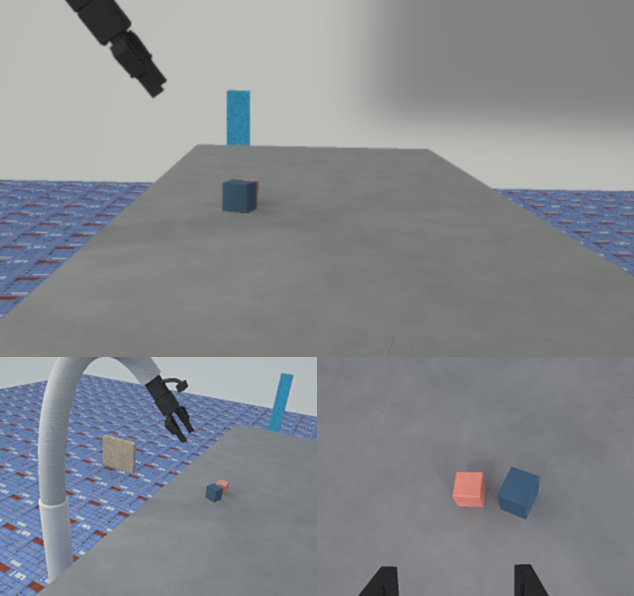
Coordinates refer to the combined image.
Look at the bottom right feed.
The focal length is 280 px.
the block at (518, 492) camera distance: 13.1 inches.
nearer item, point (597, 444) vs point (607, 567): Point (607, 567).
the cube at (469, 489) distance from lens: 14.1 inches.
